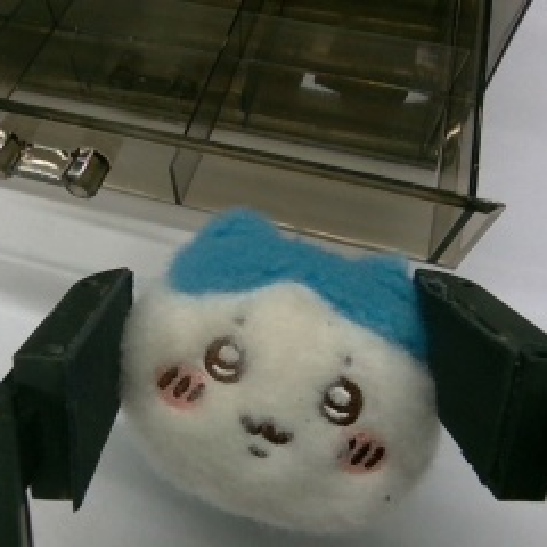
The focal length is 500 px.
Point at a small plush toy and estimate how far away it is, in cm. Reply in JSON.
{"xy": [279, 388], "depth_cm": 7.0}
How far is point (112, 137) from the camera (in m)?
0.125
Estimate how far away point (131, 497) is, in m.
0.136
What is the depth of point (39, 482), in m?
0.066
